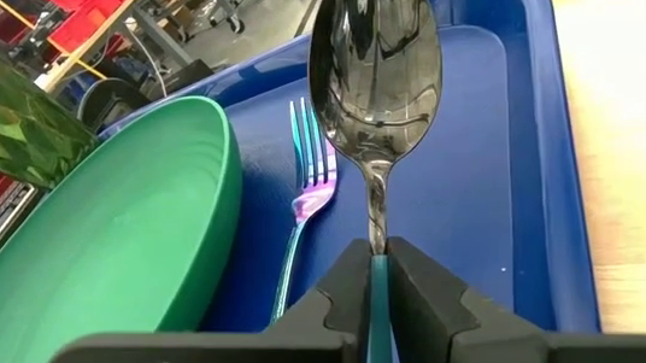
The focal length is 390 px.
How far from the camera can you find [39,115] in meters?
0.319

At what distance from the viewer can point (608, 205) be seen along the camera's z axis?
117 millimetres

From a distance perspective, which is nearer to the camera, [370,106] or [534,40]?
[370,106]

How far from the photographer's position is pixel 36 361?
234 millimetres

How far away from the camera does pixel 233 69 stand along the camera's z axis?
0.299m

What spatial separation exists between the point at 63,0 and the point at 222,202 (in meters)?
2.568

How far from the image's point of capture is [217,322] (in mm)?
176

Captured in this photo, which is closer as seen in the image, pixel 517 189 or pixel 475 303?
pixel 475 303

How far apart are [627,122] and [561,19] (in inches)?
2.76

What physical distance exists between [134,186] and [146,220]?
0.037 metres

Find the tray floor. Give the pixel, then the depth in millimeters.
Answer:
(468, 148), 157 millimeters

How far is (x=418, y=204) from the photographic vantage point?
0.155 metres

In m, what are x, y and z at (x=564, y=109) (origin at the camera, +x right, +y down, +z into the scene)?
(0.075, -0.022, 0.118)

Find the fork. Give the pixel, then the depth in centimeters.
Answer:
[309, 179], 19.8 centimeters

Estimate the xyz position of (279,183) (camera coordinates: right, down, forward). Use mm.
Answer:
(-24, 1, 215)

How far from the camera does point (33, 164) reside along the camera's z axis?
0.329 meters

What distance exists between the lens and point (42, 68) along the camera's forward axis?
83.42 inches

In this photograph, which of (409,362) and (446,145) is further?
(446,145)

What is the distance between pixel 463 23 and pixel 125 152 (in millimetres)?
247

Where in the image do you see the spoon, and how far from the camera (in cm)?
(375,52), 11.2 cm
